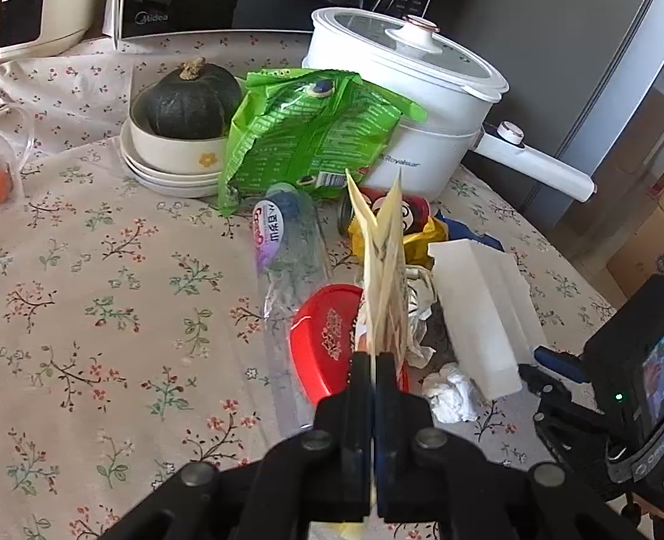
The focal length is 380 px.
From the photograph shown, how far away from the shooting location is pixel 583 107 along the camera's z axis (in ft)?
1.527

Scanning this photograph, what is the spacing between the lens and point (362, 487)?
71 millimetres

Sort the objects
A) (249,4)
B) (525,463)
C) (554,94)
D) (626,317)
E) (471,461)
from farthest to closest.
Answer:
(554,94), (249,4), (525,463), (626,317), (471,461)

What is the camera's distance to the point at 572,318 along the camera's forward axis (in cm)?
38.7

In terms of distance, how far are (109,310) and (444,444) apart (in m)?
0.283

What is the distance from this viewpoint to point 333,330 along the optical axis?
0.236 meters

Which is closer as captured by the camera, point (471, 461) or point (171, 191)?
point (471, 461)

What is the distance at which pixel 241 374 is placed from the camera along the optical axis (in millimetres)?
269

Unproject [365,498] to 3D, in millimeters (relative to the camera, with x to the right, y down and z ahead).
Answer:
(6, 47, 69)

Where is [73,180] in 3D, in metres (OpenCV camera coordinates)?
(-0.293, -0.098, 0.347)

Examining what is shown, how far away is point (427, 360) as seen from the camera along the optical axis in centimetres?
29.6

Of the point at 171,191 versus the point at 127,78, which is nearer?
the point at 171,191

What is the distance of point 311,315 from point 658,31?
0.604 metres

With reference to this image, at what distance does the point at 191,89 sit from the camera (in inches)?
12.32

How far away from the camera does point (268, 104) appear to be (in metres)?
0.249

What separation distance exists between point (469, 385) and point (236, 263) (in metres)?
0.221

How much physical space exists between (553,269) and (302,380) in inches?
15.45

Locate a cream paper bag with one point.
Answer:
(383, 251)
